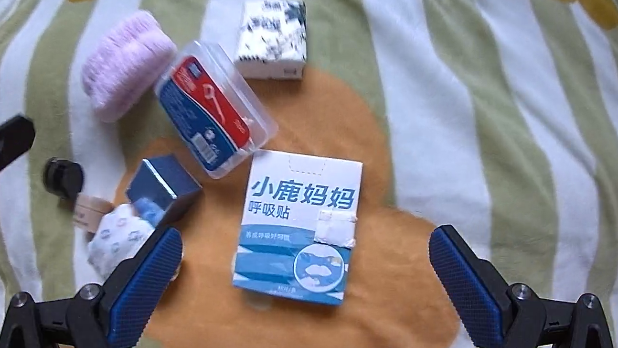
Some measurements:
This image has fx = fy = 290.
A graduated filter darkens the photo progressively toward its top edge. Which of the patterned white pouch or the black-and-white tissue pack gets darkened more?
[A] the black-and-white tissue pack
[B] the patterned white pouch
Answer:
A
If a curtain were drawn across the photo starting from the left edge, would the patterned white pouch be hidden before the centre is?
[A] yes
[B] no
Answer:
A
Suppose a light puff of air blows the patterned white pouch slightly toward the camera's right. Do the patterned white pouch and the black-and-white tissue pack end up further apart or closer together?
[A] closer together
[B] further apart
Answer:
A
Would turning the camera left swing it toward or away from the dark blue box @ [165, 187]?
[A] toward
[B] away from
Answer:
A
